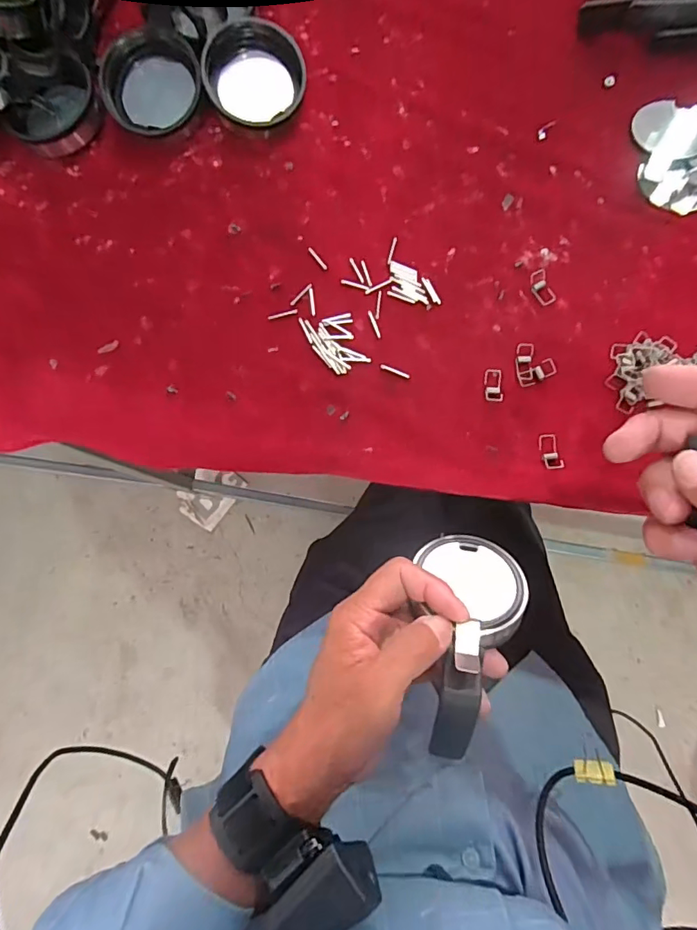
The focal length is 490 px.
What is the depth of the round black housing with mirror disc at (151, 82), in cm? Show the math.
Edges: (150, 26), (150, 138)
True span: about 8.1 cm
Span in pixels = 138 - 26 = 112 px
Depth = focal length * true span / span in pixels = 490 * 8.1 / 112 = 35.4 cm
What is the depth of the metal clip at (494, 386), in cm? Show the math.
Edges: (492, 368), (494, 402)
True span: about 2.2 cm
Span in pixels = sqrt((494 - 492)^2 + (402 - 368)^2) = 34 px
Depth = focal length * true span / span in pixels = 490 * 2.2 / 34 = 31.7 cm
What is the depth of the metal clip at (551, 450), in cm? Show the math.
Edges: (543, 434), (555, 470)
True span: about 2.4 cm
Span in pixels = sqrt((555 - 543)^2 + (470 - 434)^2) = 38 px
Depth = focal length * true span / span in pixels = 490 * 2.4 / 38 = 30.9 cm
